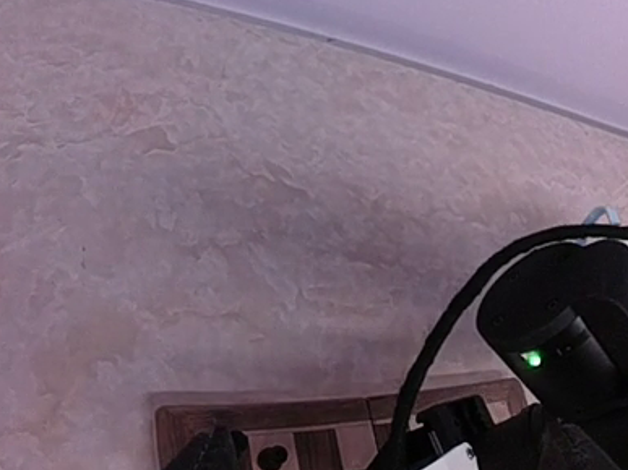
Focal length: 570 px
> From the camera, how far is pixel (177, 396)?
~37.0 centimetres
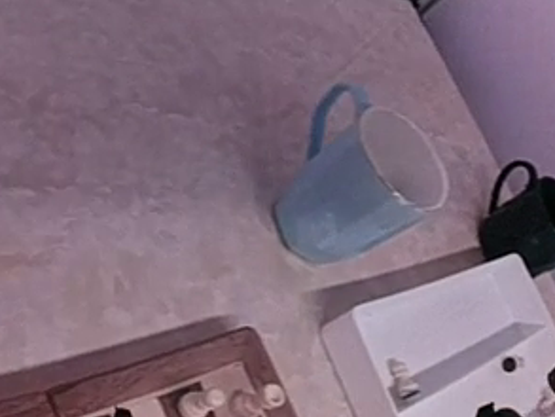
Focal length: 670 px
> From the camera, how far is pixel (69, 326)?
~36.3 centimetres
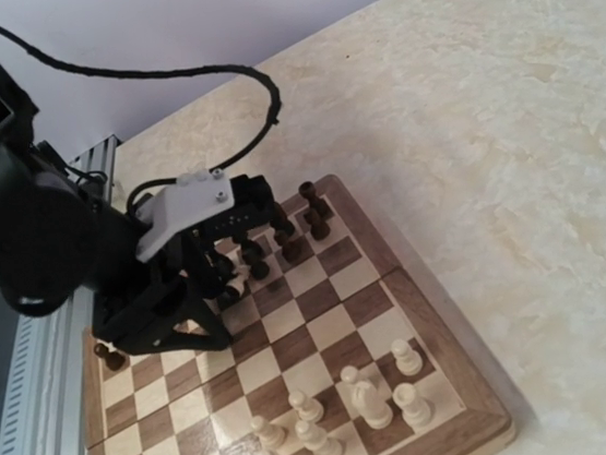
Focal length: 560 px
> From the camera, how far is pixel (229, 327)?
~43.4 centimetres
